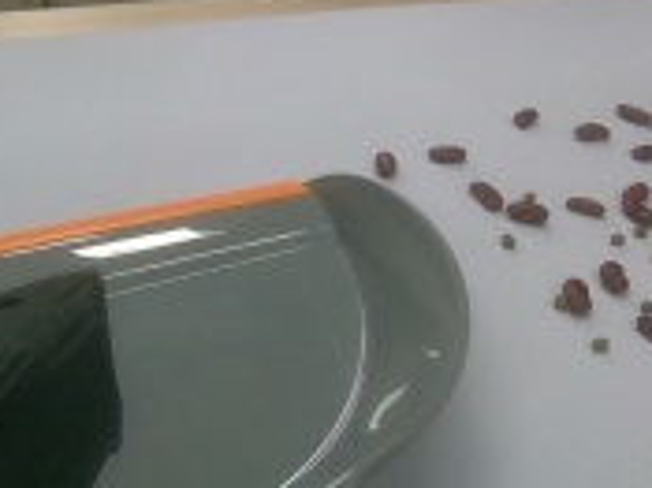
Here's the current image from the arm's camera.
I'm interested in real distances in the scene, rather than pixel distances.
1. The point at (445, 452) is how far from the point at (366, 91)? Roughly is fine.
22 cm
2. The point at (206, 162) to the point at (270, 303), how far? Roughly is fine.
9 cm
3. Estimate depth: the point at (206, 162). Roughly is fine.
30 cm
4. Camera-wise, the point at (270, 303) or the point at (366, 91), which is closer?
the point at (270, 303)
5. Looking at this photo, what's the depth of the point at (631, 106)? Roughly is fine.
37 cm
